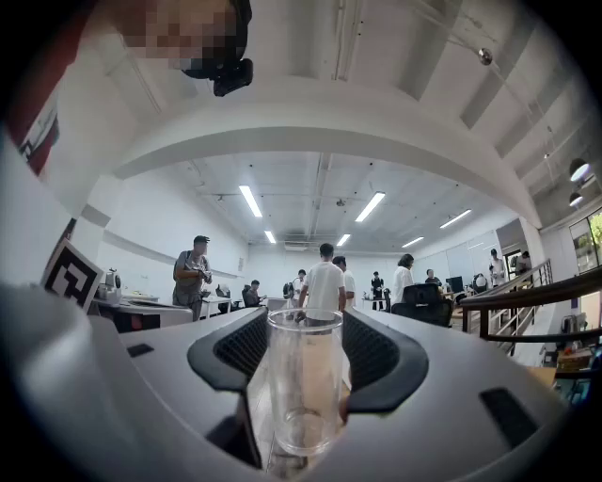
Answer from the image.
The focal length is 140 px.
How far does the camera sit from the point at x=417, y=163? 0.99 m
Find the distance between the point at x=243, y=168 and the camera. 2.72 m
What's the depth of the point at x=419, y=199 in this frame? 3.62 m
